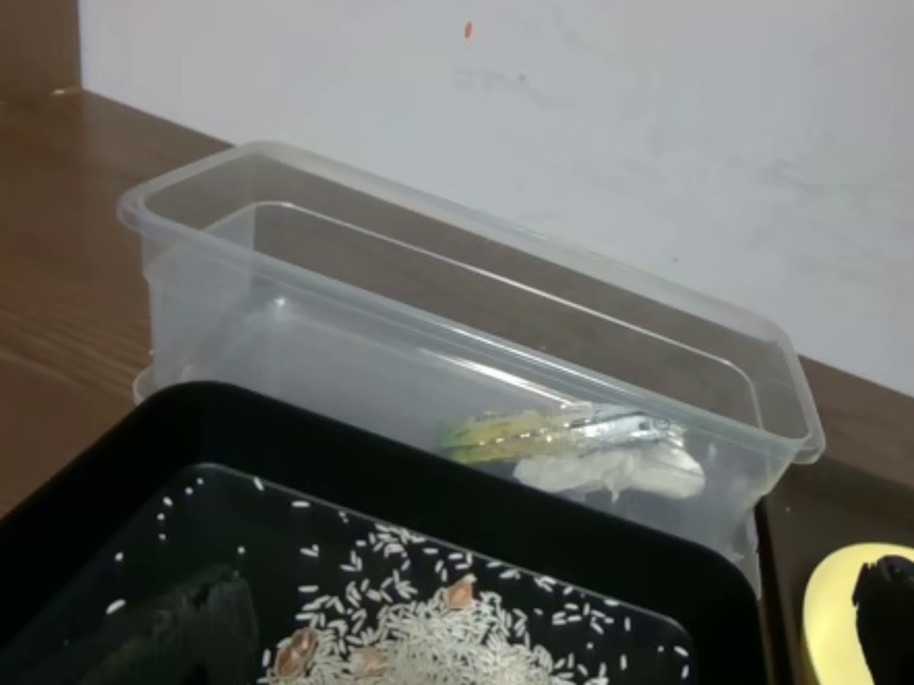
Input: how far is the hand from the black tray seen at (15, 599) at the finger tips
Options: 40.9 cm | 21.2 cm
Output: 21.2 cm
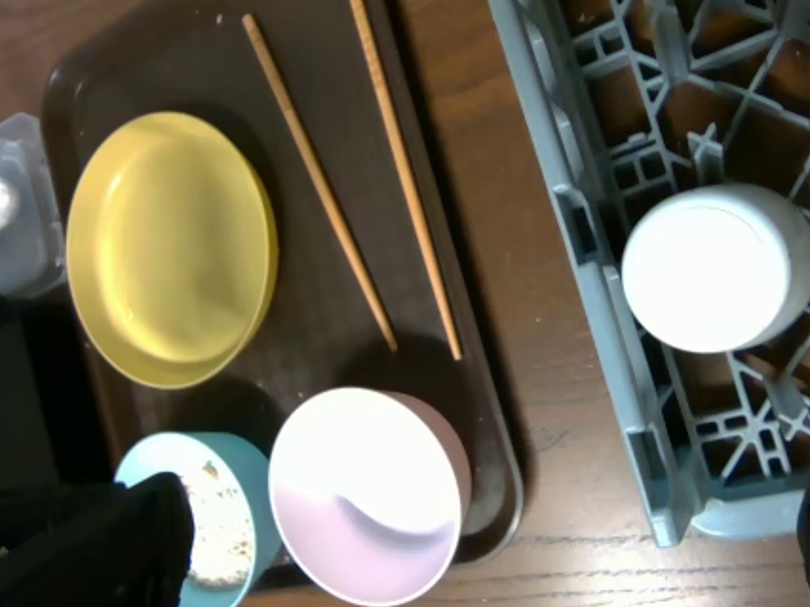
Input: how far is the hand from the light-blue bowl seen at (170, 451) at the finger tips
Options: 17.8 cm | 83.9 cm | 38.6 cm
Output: 38.6 cm
